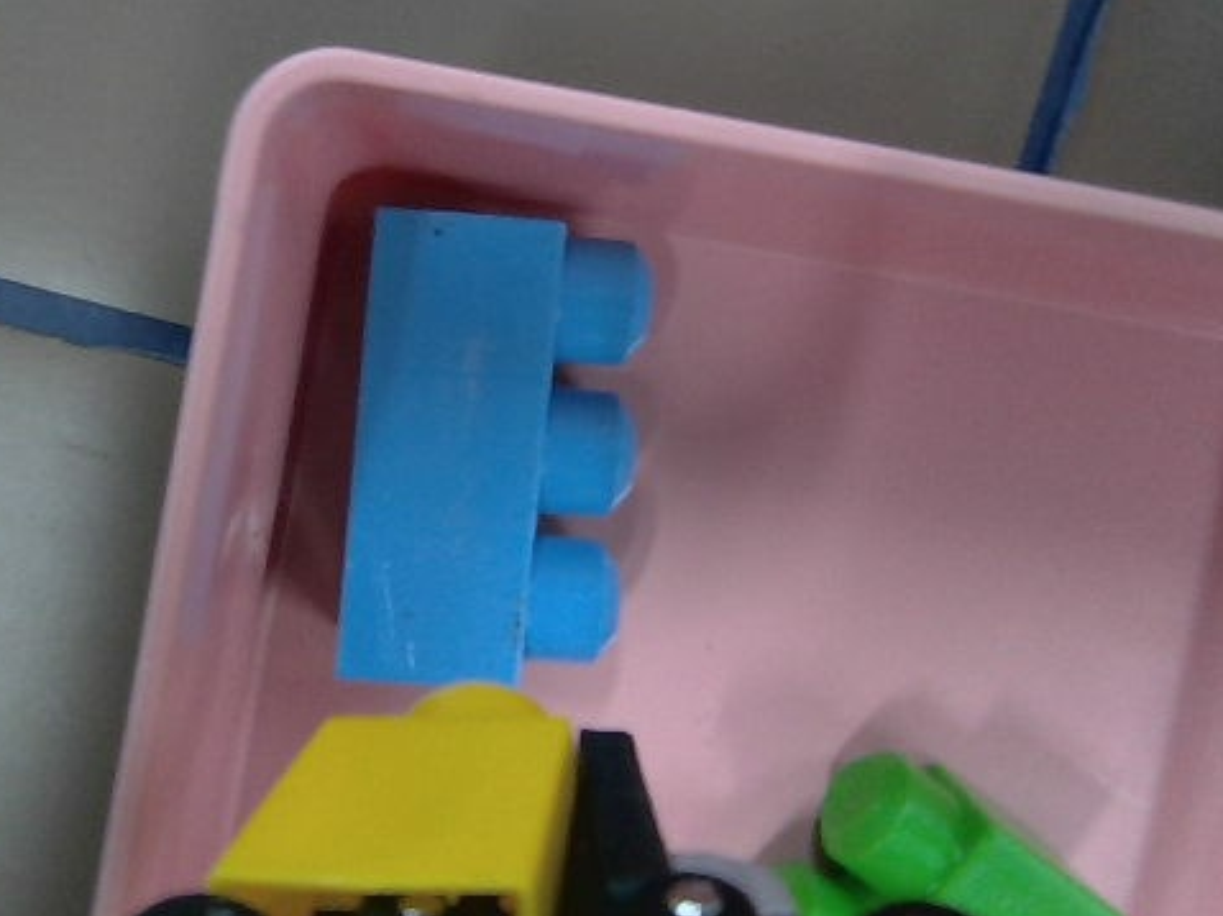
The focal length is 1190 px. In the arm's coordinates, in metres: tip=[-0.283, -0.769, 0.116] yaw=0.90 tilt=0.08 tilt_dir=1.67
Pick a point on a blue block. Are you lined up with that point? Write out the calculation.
Blue block: at (474, 451)
Where the gripper would land: (554, 793)
Gap right in the picture ≈ -0.005 m
Gap up in the picture ≈ 0.037 m
Picture right, in the arm's axes = (cos(yaw), sin(yaw)) = (cos(0.90), sin(0.90)) = (0.622, 0.783)
Picture up, in the arm's axes = (-sin(yaw), cos(yaw)) = (-0.783, 0.622)
Move = gap right × picture right + gap up × picture up = -0.005 × (0.622, 0.783) + 0.037 × (-0.783, 0.622) = (-0.032, 0.019) m
Target = tip + move = (-0.283, -0.769) + (-0.032, 0.019) = (-0.315, -0.750) m
Distance to move = √((-0.032)² + 0.019²) = 0.037 m
Lined up (within 0.02 m)? 0.037 ≥ 0.02, so no
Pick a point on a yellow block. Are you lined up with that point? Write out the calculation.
Yellow block: at (441, 799)
Where the gripper would land: (554, 793)
Gap right in the picture ≈ -0.016 m
Gap up in the picture ≈ 0.014 m
Picture right, in the arm's axes = (cos(yaw), sin(yaw)) = (cos(0.90), sin(0.90)) = (0.622, 0.783)
Picture up, in the arm's axes = (-sin(yaw), cos(yaw)) = (-0.783, 0.622)
Move = gap right × picture right + gap up × picture up = -0.016 × (0.622, 0.783) + 0.014 × (-0.783, 0.622) = (-0.021, -0.004) m
Target = tip + move = (-0.283, -0.769) + (-0.021, -0.004) = (-0.304, -0.773) m
Distance to move = √((-0.021)² + (-0.004)²) = 0.021 m
Lined up (within 0.02 m)? 0.021 ≥ 0.02, so no
